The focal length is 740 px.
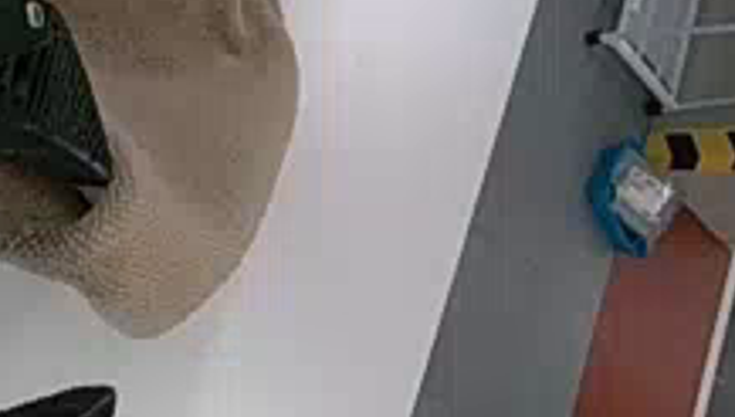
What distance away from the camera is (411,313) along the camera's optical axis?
1.546ft

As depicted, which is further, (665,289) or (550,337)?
(665,289)

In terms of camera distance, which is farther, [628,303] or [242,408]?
[628,303]

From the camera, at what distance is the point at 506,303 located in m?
1.844

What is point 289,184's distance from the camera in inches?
16.15

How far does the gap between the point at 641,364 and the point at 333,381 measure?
2.165m

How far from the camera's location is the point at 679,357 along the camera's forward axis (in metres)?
2.547

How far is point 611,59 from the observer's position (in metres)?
2.146

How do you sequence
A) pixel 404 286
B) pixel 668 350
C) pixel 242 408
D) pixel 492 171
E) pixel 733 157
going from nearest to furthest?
pixel 242 408 < pixel 404 286 < pixel 492 171 < pixel 733 157 < pixel 668 350

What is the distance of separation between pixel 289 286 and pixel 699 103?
205.2 cm

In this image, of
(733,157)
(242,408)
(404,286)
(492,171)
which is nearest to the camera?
(242,408)

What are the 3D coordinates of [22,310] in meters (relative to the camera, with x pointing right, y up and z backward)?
(-0.151, -0.045, -0.319)

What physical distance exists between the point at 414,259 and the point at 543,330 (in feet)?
5.179

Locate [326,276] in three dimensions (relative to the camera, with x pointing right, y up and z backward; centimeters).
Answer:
(-2.4, -4.0, -42.8)

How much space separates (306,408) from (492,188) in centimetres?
142.9

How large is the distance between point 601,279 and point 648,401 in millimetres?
559

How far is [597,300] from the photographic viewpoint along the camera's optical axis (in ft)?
7.034

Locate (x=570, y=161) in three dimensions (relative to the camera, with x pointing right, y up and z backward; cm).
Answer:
(55.3, 12.6, -202.0)

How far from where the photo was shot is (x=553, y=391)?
78.93 inches

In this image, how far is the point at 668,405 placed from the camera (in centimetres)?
251.1

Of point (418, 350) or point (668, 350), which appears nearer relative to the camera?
point (418, 350)

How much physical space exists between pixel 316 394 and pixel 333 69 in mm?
188

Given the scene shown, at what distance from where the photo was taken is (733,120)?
82.89 inches
